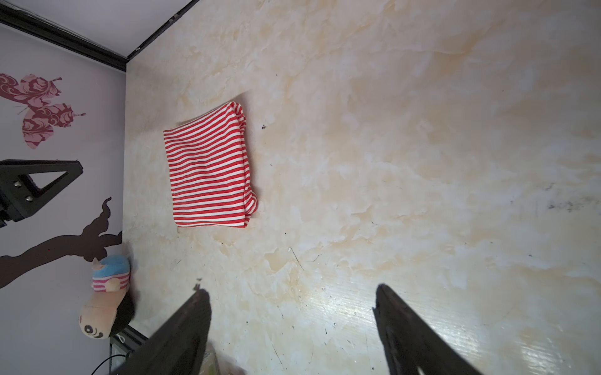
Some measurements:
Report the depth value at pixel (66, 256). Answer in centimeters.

Somewhere near 55.6 centimeters.

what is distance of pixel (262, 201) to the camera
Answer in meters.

The depth is 0.333 meters.

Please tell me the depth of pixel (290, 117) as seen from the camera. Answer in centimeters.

Roughly 31.0 centimeters.

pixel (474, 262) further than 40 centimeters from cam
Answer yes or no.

No.

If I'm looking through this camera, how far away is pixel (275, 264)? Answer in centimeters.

I'd say 31.2 centimeters.

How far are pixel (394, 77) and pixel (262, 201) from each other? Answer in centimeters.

About 23.6 centimeters.

